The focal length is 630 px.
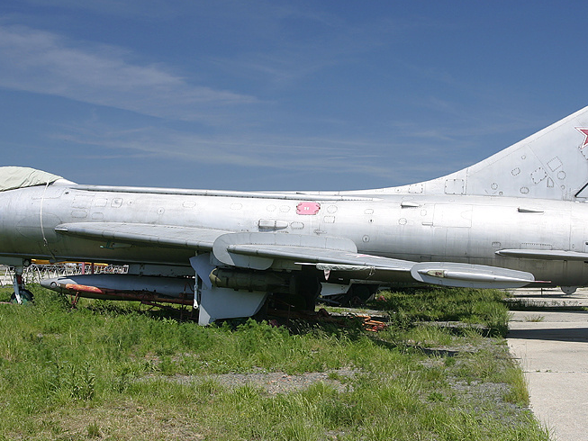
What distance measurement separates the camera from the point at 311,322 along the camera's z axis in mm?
12933

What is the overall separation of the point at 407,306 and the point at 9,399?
14677 mm

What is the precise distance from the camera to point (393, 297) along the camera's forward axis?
22923 mm

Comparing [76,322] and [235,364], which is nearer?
[235,364]

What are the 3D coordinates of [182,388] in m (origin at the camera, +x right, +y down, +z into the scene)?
(-1.30, 1.96, 7.24)

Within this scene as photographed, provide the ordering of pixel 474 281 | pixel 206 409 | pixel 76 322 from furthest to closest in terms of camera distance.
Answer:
pixel 76 322 > pixel 474 281 > pixel 206 409

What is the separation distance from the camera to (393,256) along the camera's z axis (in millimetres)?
12765

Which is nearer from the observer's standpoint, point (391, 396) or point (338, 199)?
point (391, 396)

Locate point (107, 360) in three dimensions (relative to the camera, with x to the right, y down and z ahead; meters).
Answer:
(-2.65, 1.99, 8.85)

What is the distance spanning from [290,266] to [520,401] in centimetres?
528

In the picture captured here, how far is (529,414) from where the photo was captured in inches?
261

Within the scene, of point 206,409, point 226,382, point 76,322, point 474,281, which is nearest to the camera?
point 206,409

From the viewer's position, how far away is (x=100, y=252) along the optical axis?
45.5ft

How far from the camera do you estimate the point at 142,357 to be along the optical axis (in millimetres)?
9640

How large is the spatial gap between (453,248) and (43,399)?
842 centimetres

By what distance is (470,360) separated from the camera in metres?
9.86

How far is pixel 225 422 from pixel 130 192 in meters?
8.99

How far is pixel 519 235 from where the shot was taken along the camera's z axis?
12.5 m

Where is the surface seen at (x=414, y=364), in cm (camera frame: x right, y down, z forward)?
(178, 212, 930)

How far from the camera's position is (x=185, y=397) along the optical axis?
698 centimetres

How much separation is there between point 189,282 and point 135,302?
329 centimetres

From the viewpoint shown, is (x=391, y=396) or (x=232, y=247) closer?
(x=391, y=396)

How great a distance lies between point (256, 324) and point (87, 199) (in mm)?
5244
